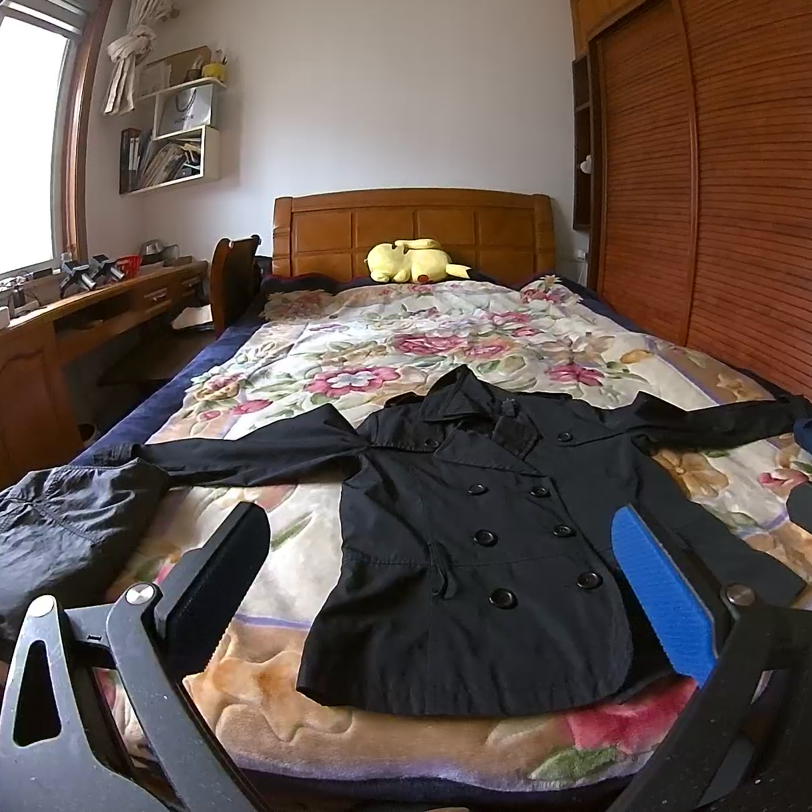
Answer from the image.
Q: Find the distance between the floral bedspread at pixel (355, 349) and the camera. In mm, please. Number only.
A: 1116
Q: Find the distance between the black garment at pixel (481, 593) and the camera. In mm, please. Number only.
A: 348
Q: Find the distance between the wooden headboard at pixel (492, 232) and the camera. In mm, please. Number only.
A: 1931
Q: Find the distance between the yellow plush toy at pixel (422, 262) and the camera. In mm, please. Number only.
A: 1744
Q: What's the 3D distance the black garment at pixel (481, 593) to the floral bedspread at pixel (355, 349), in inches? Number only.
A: 34.2
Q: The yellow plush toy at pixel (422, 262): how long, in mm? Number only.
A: 371
